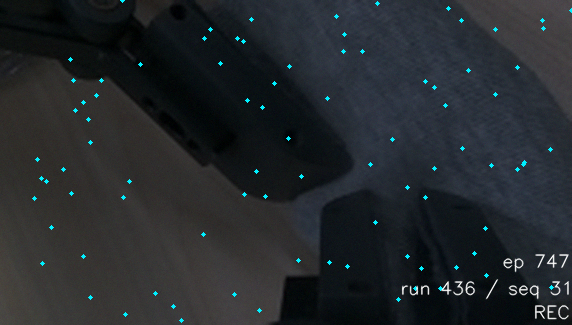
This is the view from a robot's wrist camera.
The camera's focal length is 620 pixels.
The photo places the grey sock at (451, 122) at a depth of 8.7 cm.
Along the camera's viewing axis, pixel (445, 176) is 8.7 cm out.
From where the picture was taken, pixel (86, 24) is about 9.4 cm away.
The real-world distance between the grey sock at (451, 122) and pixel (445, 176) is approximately 0.8 cm.
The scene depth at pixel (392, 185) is 9.0 cm.
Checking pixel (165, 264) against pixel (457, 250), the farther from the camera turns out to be pixel (165, 264).
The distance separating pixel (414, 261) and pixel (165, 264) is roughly 7.7 cm.
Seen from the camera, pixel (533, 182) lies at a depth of 8.3 cm.
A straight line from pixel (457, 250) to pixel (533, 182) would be 1.8 cm long.
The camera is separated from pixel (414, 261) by 9.0 cm.
